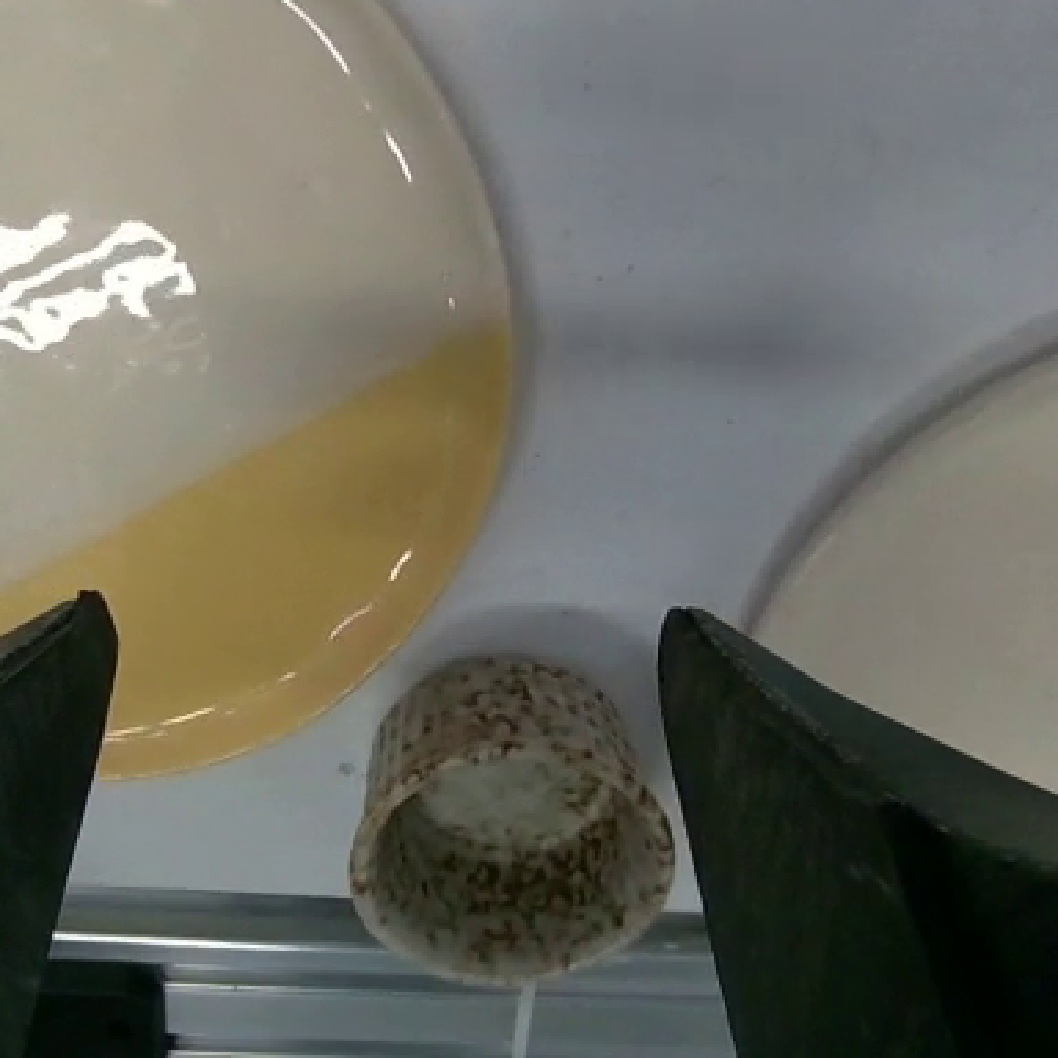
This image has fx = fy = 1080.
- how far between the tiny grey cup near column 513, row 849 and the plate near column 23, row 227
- approx. 191mm
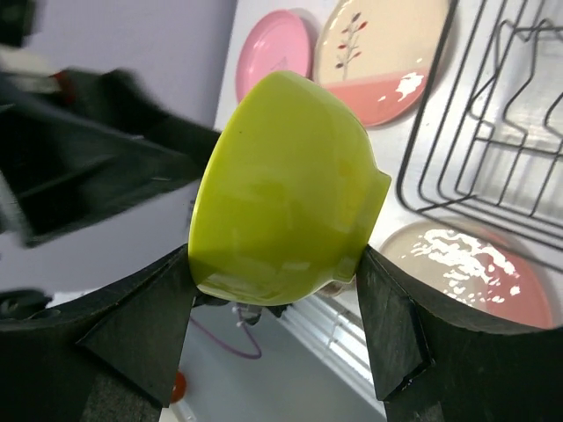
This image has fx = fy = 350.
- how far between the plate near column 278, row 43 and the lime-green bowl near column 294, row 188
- approx. 579mm
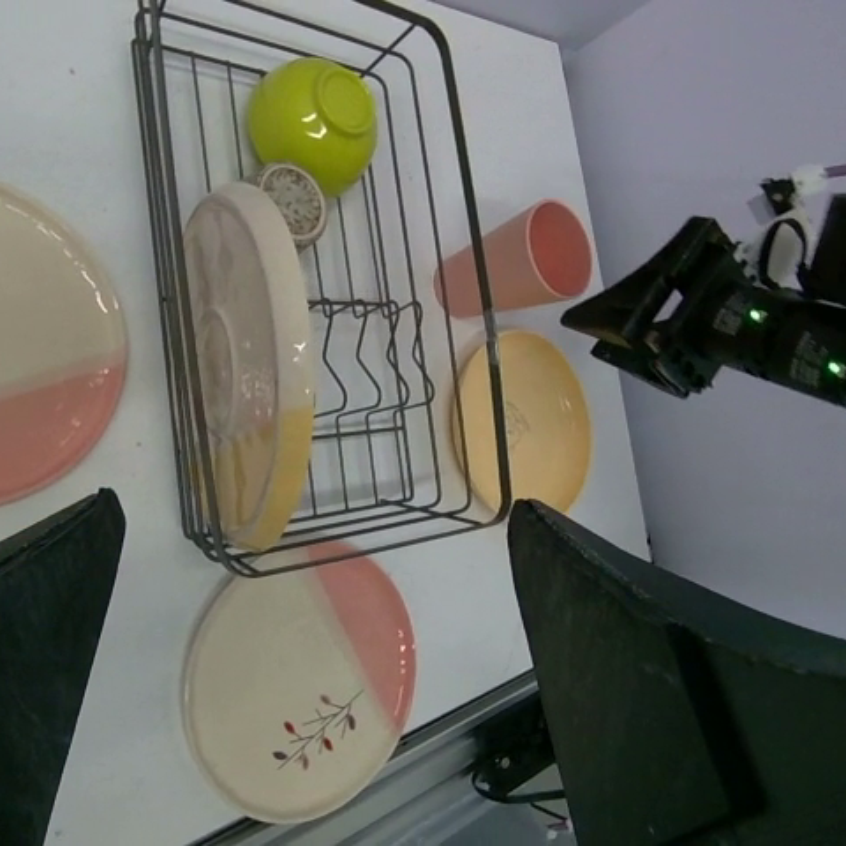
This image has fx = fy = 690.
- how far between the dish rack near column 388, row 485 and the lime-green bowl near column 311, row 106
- approx. 315mm
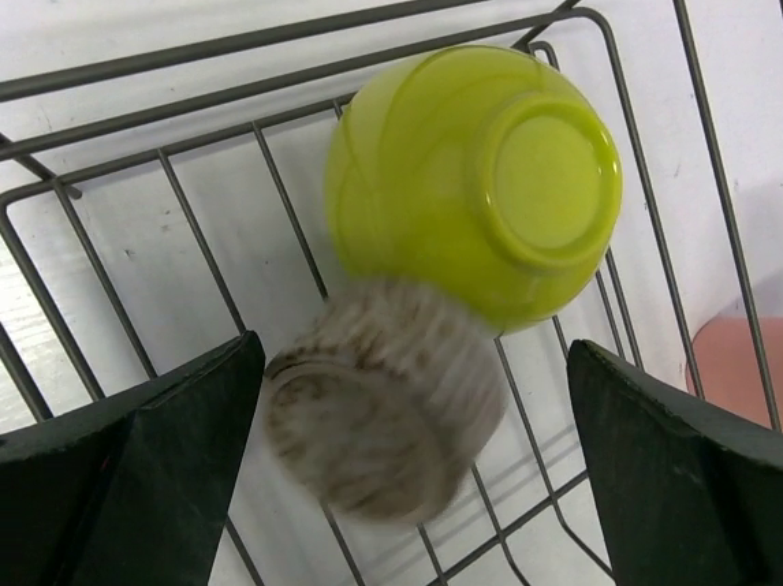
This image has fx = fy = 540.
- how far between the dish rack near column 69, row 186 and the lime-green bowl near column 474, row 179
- approx. 130mm
